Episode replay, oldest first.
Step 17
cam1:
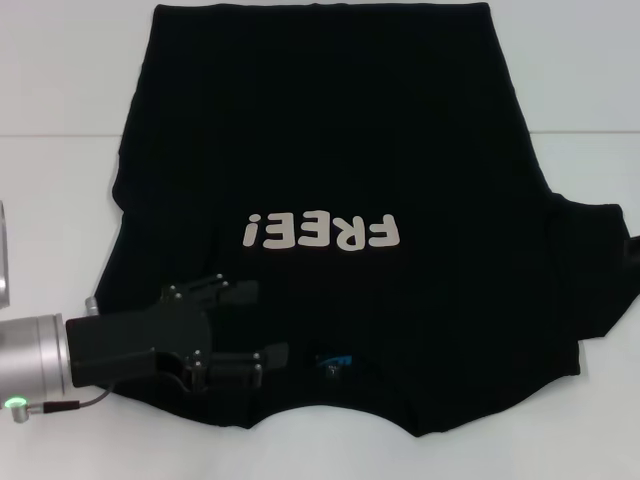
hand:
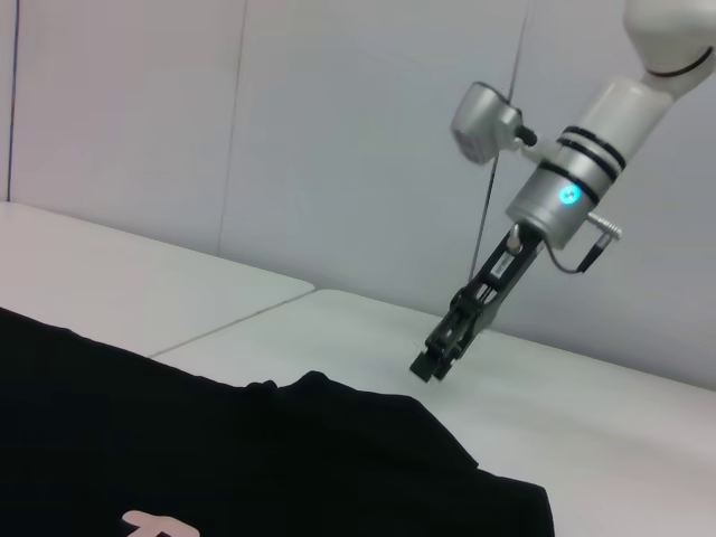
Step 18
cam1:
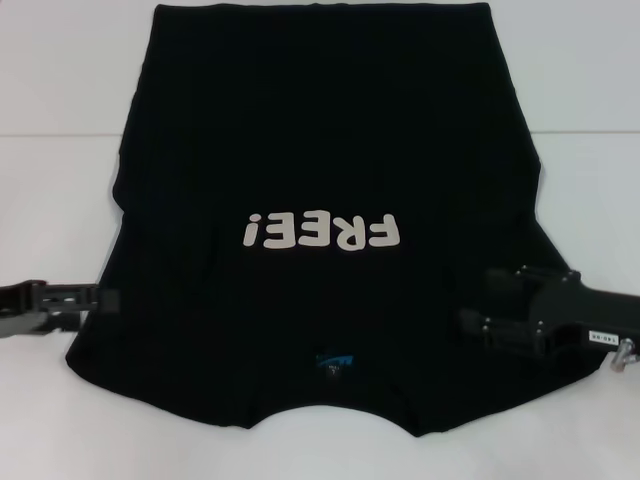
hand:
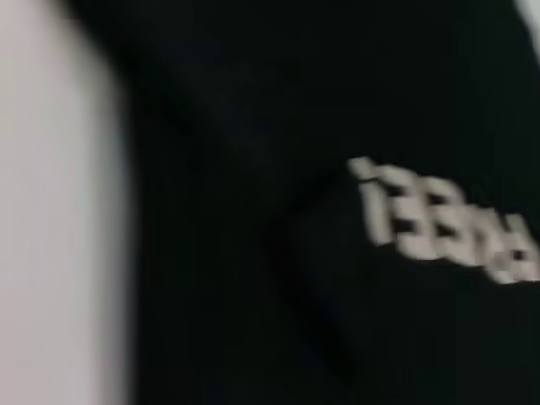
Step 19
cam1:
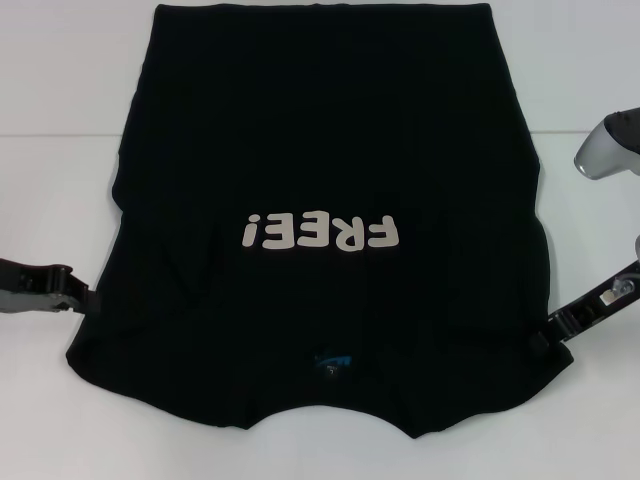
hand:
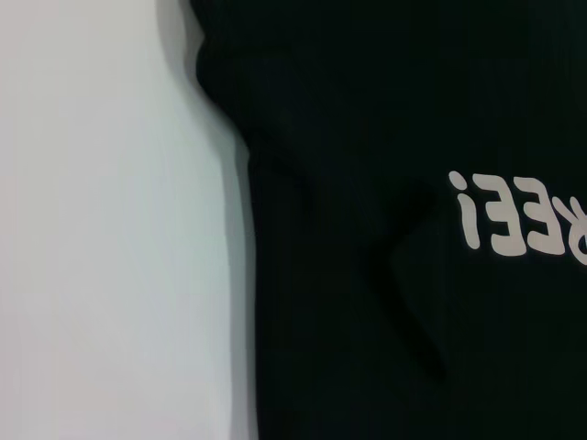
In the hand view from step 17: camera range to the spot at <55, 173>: 1038 mm.
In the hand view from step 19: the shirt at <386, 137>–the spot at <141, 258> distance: 158 mm.
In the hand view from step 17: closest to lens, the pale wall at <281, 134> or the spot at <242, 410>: The spot at <242, 410>.
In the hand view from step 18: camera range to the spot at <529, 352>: 412 mm.
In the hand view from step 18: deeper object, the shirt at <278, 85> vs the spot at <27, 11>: The shirt at <278, 85>.
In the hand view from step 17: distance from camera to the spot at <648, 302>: 778 mm.
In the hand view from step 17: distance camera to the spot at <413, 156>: 853 mm.
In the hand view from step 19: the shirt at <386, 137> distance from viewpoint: 308 mm.
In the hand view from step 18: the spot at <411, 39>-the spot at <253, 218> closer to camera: The spot at <253, 218>.
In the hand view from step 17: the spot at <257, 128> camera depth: 919 mm.
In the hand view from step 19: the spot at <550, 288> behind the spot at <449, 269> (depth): 46 mm.
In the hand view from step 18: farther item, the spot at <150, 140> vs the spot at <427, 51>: The spot at <427, 51>.
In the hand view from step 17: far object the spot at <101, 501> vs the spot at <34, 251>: The spot at <34, 251>.
